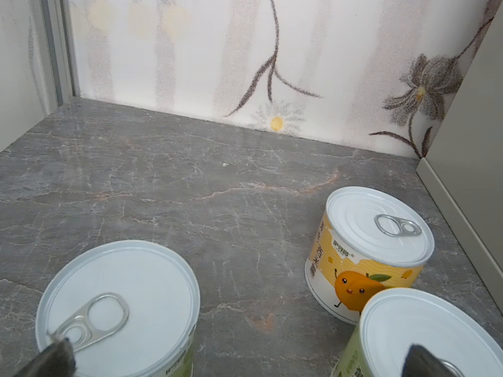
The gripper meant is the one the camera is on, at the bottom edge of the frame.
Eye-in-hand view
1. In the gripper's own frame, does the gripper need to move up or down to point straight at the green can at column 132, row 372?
Move down.
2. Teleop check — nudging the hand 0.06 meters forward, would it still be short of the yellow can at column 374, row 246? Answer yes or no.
Yes.
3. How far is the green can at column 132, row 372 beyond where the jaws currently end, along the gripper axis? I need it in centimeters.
It's 2.7 centimeters.
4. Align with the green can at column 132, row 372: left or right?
Left!
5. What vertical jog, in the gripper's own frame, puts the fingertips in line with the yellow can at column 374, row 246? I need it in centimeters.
It's 5.4 centimeters down in the gripper's frame.
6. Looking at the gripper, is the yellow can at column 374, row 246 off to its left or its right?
The answer is right.
